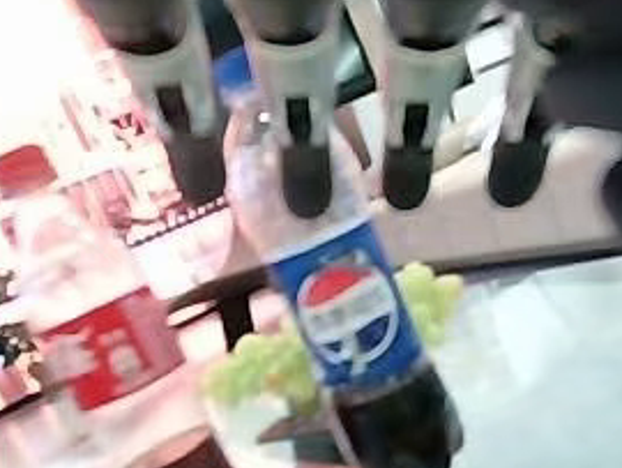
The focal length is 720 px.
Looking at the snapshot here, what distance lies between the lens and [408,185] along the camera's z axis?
0.631ft

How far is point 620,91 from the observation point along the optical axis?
5.3cm

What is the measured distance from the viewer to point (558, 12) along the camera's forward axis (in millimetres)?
57

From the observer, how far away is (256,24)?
141 mm

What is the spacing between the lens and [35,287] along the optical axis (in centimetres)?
33.2

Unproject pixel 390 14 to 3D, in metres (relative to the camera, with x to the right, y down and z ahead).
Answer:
(0.015, -0.040, 0.147)

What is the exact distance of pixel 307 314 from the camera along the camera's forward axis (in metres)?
0.345

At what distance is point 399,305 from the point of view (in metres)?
0.347

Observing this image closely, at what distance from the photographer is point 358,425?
33.7 cm

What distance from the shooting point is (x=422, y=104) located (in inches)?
6.92
